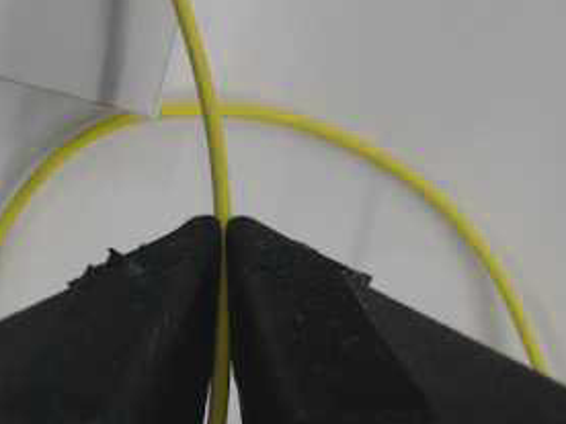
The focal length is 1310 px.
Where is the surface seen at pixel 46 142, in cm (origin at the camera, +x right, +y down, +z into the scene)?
(-3.8, -1.1, 20.7)

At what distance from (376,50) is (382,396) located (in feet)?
0.425

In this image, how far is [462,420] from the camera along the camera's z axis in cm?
8.1

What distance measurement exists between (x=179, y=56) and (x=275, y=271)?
0.081m

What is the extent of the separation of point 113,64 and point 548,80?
7.4cm

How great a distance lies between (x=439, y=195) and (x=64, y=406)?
5.65 inches

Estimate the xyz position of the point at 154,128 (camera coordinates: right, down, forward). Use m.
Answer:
(-0.021, -0.014, 0.209)

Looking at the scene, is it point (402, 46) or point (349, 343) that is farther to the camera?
point (402, 46)

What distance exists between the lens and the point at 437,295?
22.3cm

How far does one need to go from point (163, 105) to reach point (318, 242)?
0.035 m

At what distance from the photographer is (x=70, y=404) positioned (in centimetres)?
8.0

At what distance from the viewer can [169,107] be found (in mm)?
207

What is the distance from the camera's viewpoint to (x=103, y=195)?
0.211 meters

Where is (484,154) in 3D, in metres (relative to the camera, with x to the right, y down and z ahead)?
(0.033, -0.010, 0.218)

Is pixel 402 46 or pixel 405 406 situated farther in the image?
pixel 402 46

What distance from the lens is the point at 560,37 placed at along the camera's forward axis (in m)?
0.215

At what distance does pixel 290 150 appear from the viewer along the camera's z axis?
213 millimetres

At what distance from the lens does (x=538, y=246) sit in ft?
0.733

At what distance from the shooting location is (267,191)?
0.214 metres

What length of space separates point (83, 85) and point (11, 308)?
46 millimetres
